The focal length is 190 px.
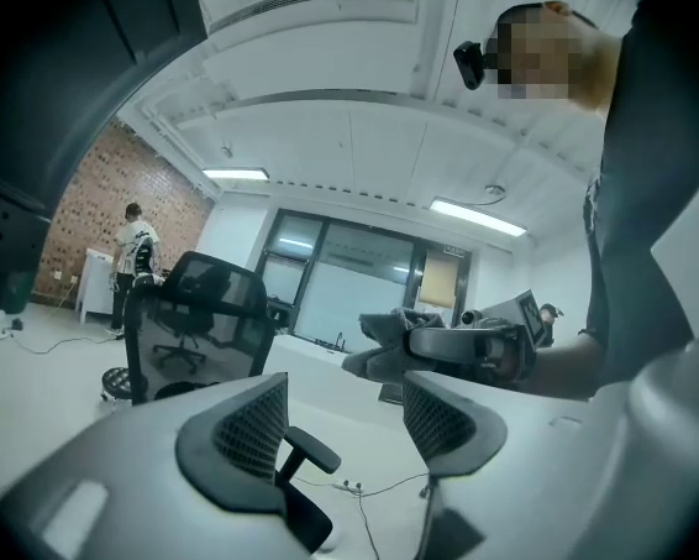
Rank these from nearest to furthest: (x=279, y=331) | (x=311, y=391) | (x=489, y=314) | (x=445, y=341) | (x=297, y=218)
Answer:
1. (x=445, y=341)
2. (x=489, y=314)
3. (x=311, y=391)
4. (x=279, y=331)
5. (x=297, y=218)

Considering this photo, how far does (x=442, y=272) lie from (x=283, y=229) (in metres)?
2.973

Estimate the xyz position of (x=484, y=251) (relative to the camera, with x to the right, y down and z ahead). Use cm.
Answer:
(218.8, -46.6, 263.3)

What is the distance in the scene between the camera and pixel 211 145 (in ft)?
6.978

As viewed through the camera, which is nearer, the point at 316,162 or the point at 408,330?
the point at 408,330

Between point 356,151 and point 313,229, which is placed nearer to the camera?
point 356,151

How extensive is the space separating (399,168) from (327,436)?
3.047 meters

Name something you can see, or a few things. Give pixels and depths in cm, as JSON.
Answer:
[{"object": "cloth", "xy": [384, 331], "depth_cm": 16.2}, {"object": "armrest", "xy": [311, 448], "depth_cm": 47.9}]

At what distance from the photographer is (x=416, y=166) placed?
1.989m

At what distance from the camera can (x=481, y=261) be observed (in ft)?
8.515

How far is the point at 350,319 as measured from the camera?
2.863 meters

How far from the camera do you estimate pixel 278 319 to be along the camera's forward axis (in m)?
2.969

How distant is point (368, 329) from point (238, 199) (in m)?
4.102

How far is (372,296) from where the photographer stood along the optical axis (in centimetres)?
294.0

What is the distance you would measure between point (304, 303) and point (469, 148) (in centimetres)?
301.4

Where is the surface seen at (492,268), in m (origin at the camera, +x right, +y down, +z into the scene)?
(2.259, -0.183, 2.548)

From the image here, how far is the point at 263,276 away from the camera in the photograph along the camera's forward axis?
3.210 m

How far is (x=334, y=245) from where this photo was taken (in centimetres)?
322.5
